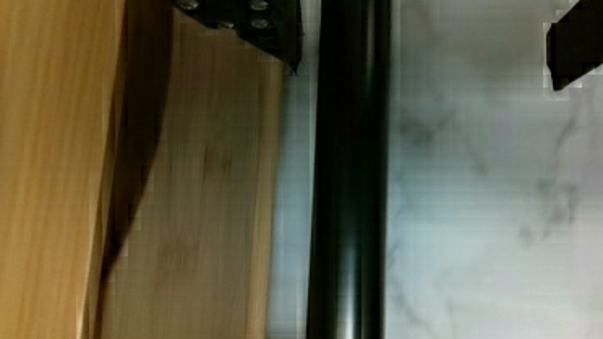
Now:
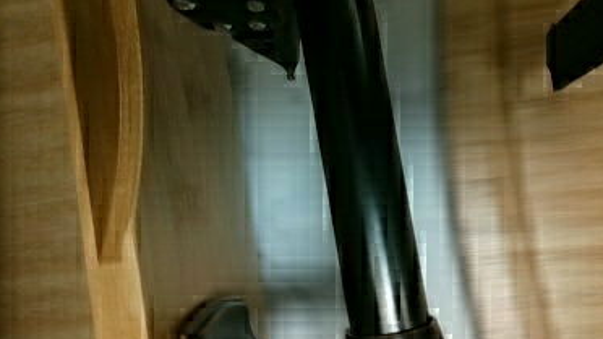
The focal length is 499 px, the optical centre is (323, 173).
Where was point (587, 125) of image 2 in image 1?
out of view
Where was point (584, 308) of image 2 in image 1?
out of view
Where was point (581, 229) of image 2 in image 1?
out of view
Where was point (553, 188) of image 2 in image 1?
out of view
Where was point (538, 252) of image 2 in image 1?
out of view
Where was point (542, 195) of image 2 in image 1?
out of view
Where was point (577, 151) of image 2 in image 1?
out of view
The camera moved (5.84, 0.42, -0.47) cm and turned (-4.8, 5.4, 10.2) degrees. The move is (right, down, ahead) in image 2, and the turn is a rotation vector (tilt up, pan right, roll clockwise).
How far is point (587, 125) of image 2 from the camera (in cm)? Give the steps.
Match in image 1: out of view, so can't triangulate
Depth ≈ 19.7 cm
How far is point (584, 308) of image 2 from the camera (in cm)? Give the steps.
Match in image 1: out of view, so can't triangulate
Depth ≈ 19.4 cm
